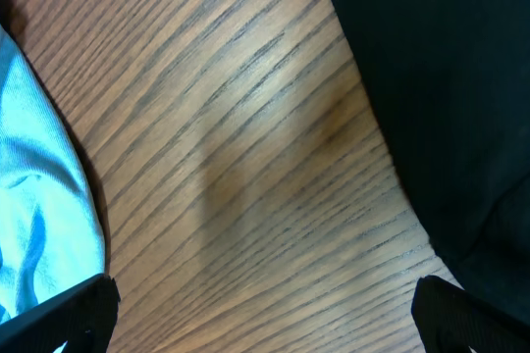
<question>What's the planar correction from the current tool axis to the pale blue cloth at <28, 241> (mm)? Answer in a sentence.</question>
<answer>The alignment correction needed for the pale blue cloth at <28, 241> in the gripper's frame is 137 millimetres left and 40 millimetres down.</answer>
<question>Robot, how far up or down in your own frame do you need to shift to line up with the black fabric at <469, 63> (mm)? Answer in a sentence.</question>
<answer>In the gripper frame, the vertical correction needed to align with the black fabric at <469, 63> is 59 millimetres up.</answer>
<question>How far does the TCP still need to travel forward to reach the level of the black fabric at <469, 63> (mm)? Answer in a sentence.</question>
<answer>To be level with the black fabric at <469, 63>, the gripper must still advance 64 millimetres.</answer>
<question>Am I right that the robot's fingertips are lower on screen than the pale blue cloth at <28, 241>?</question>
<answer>Yes.</answer>
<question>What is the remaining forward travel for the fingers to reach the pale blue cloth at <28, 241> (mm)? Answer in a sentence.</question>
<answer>The pale blue cloth at <28, 241> lies ahead of the gripper tips, along the gripper axis, by 77 millimetres.</answer>
